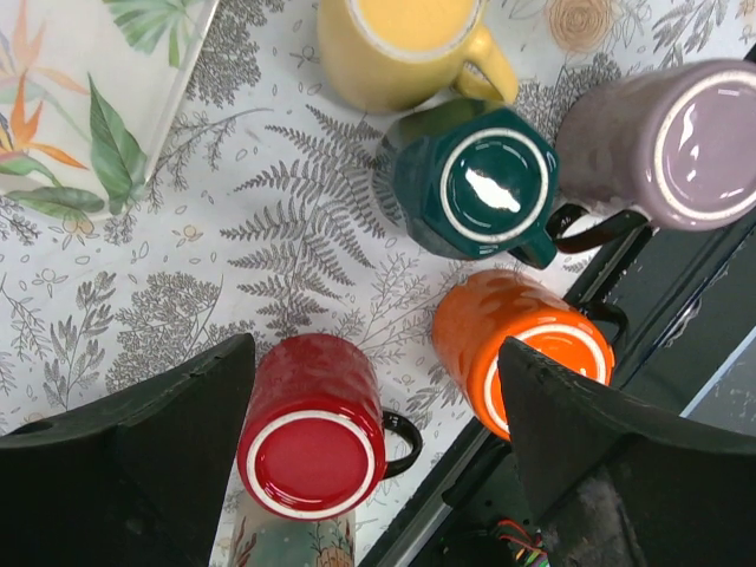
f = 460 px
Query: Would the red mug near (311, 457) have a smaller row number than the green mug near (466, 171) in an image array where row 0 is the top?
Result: no
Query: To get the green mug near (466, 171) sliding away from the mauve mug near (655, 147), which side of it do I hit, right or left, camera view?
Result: right
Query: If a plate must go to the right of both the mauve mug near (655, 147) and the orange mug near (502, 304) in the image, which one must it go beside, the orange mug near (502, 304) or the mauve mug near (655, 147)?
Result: the mauve mug
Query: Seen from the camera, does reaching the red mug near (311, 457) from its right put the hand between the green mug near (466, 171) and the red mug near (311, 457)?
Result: yes
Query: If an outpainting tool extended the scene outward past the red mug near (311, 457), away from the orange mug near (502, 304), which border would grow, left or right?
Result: left
